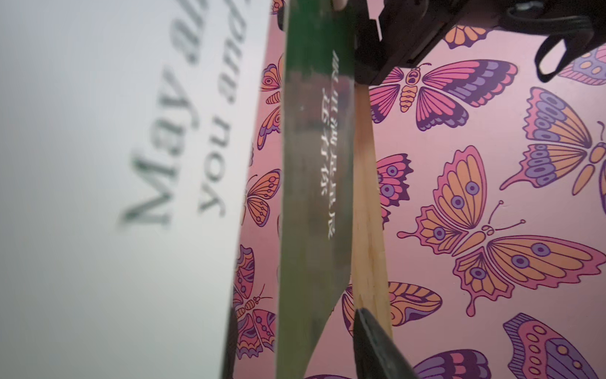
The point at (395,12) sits 6.7 inches from the camera.
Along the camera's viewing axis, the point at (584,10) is 5.7 inches out.
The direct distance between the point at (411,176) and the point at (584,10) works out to 13.0 inches.
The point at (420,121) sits 18.6 inches from the camera.
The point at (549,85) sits 16.2 inches from the camera.
